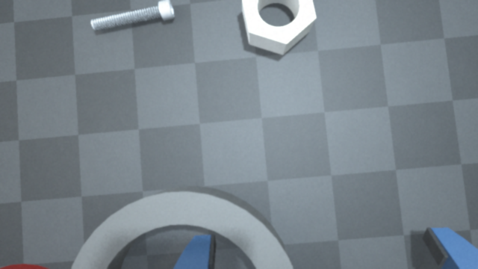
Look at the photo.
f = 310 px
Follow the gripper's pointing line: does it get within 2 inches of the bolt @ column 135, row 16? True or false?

false

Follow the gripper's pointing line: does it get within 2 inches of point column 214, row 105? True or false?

false

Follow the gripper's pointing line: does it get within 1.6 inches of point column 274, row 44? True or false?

false

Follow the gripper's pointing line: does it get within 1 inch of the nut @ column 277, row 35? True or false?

false

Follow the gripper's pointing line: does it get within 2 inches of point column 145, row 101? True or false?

false

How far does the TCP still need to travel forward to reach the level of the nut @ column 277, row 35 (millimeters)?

Close to 54 millimeters.

